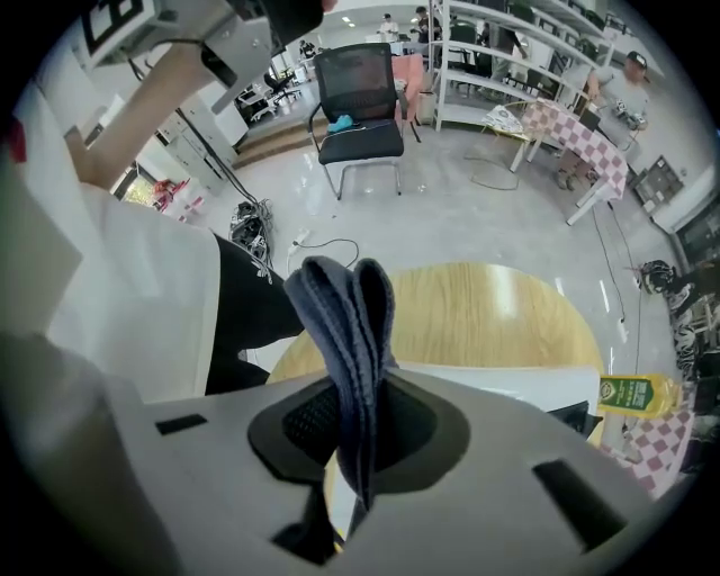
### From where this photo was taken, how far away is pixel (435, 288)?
20.9 cm

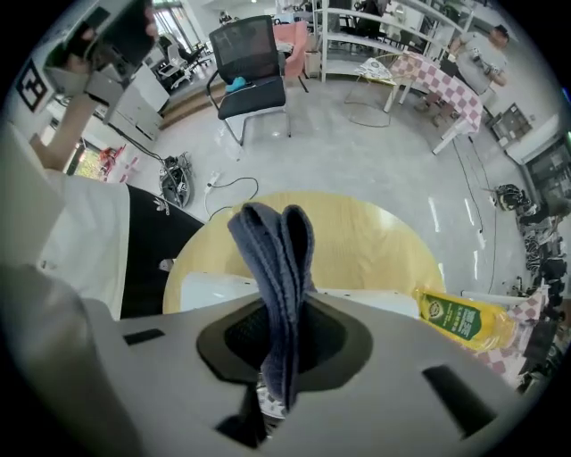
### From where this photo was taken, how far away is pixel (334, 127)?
109.1 cm

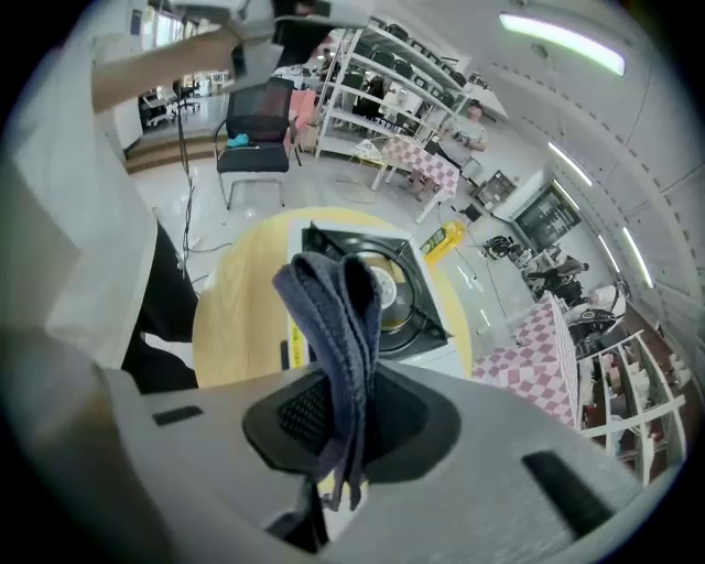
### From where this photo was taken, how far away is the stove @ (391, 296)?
24.6 cm

